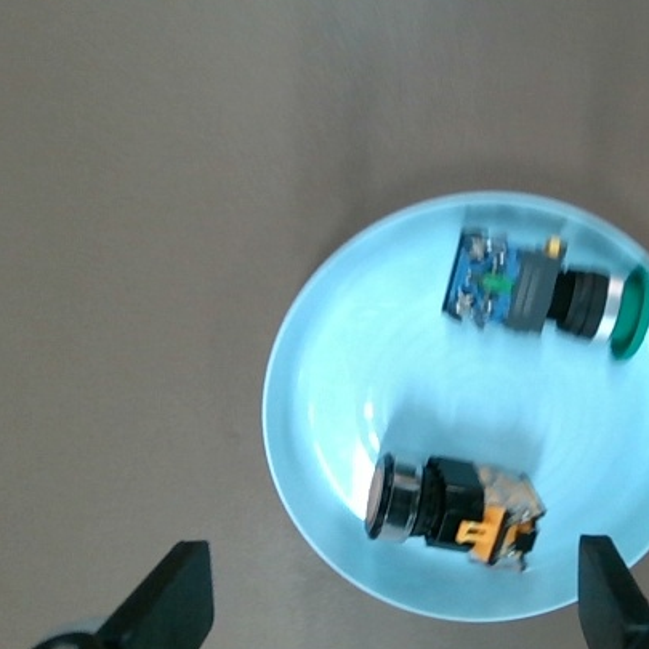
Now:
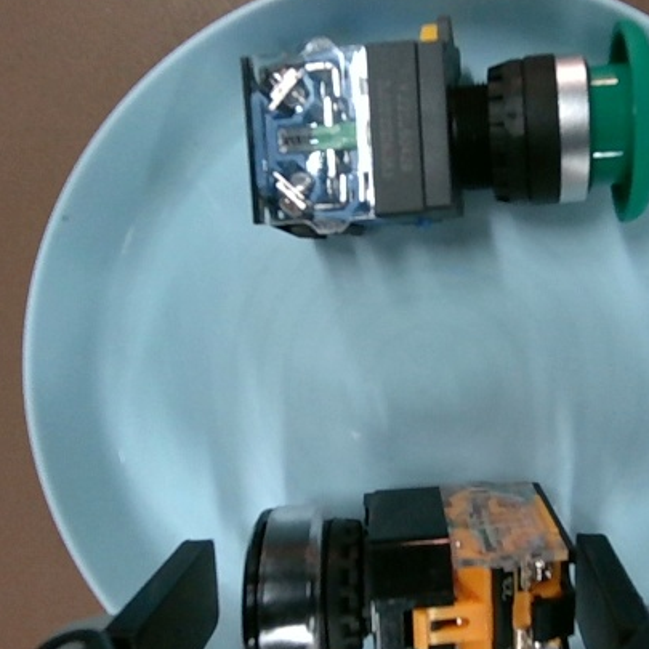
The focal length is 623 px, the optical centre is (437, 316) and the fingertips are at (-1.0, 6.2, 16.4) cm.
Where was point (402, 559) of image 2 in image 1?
[461, 495]
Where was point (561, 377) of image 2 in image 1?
[553, 422]
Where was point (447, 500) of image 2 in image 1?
[479, 470]
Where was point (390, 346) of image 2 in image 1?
[468, 382]
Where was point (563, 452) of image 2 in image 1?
[542, 460]
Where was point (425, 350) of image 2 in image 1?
[486, 388]
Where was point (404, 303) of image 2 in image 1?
[483, 361]
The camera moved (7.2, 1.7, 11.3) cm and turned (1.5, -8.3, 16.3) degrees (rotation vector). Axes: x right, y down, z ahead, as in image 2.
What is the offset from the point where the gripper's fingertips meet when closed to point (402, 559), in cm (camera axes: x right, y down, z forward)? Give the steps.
Same point in image 1: (461, 495)
Lens distortion: small
With the camera's turn undone = (461, 495) rotated by (-1.5, 8.3, -16.3) degrees = (605, 489)
Disparity in x = 605 - 402 = 203 px
Pixels from centre = 605 - 437 = 168 px
Depth = (focal length * move right - pixels from centre * move ahead) / disparity = (623 * 7.2 - 168 * 11.3) / 203 = (4485.6 - 1898.4) / 203 = 2587.2 / 203 = 12.7 cm
Right of the camera = (x - centre x) * depth / focal length = (402 - 437) * 12.7 / 623 = -0.7 cm
Down from the camera = (y - centre y) * depth / focal length = (559 - 316) * 12.7 / 623 = 5.0 cm
From the fingertips = (right, down, depth) - fingertips = (-0.7, 5.0, 12.7) - (-1.0, 6.2, 16.4) = (0.3, -1.2, -3.7) cm
Between the fingers? maybe
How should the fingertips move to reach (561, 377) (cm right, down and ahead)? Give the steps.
Same point in image 1: (553, 422)
Lens distortion: small
With the camera's turn undone = (553, 422) rotated by (-1.5, 8.3, -16.3) degrees = (678, 392)
Disparity in x = 678 - 561 = 117 px
Pixels from centre = 678 - 437 = 241 px
Depth = (focal length * move right - pixels from centre * move ahead) / disparity = (623 * 7.2 - 241 * 11.3) / 117 = (4485.6 - 2723.3) / 117 = 1762.3 / 117 = 15.1 cm
Right of the camera = (x - centre x) * depth / focal length = (561 - 437) * 15.1 / 623 = 3.0 cm
Down from the camera = (y - centre y) * depth / focal length = (377 - 316) * 15.1 / 623 = 1.5 cm
From the fingertips = (right, down, depth) - fingertips = (3.0, 1.5, 15.1) - (-1.0, 6.2, 16.4) = (4.0, -4.7, -1.3) cm
Between the fingers? no
